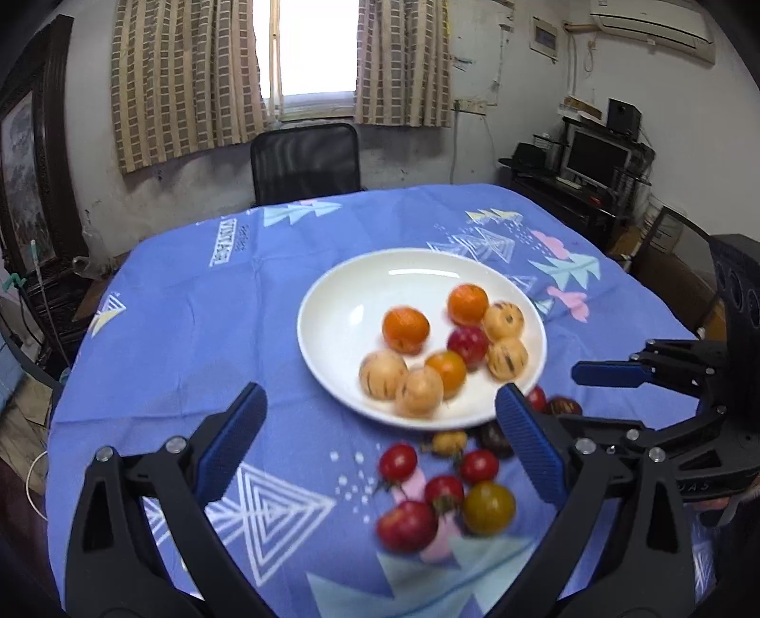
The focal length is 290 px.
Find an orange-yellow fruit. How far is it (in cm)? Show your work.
Location: (404, 327)
Edges: (383, 319), (425, 339)
Size in the image = sqrt((425 - 383)^2 + (339 - 319)^2) = 47 px
Real size ≈ 4.4 cm
Depth = focal length * real size / size in the image = 290 * 4.4 / 47 = 27.1 cm
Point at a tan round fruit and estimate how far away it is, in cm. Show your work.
Location: (384, 368)
Edges: (369, 396), (393, 351)
Size in the image = sqrt((393 - 369)^2 + (396 - 351)^2) = 51 px
Real size ≈ 4.2 cm
Depth = focal length * real size / size in the image = 290 * 4.2 / 51 = 23.9 cm
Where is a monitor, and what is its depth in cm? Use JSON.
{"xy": [592, 157], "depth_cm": 122.1}
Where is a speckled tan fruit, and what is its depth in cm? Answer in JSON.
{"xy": [502, 320], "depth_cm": 27.5}
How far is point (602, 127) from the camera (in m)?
1.074
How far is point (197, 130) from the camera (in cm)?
85.1
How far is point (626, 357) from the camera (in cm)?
27.2
